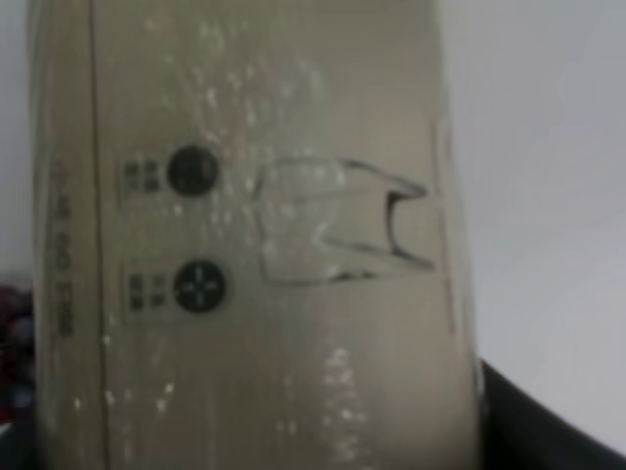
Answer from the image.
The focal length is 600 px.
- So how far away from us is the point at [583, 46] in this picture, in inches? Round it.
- Depth: 16 inches.
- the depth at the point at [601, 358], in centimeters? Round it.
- I'd estimate 38 centimeters.
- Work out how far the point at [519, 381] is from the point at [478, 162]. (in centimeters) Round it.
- About 14 centimeters apart.
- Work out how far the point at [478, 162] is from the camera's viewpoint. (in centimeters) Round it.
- That's 40 centimeters.
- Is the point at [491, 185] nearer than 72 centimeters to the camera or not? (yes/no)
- yes
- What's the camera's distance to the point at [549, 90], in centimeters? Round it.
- 41 centimeters from the camera.
